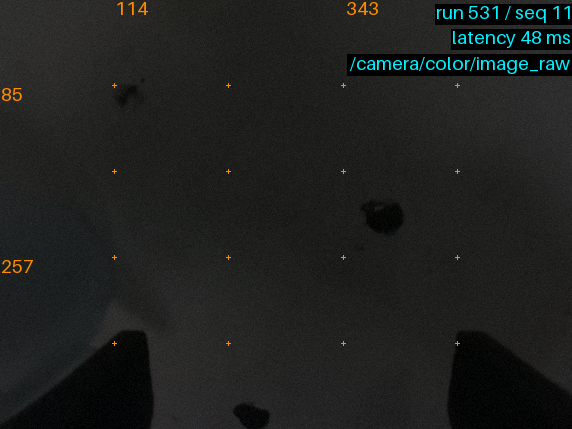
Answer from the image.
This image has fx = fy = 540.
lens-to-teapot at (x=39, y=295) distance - 18.2 cm.
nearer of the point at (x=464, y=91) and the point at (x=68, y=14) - The point at (x=464, y=91).
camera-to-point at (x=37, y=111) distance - 17.9 cm.
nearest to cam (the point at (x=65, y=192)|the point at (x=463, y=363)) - The point at (x=463, y=363).
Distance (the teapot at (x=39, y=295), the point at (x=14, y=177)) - 4.2 cm.
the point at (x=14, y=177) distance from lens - 19.0 cm.
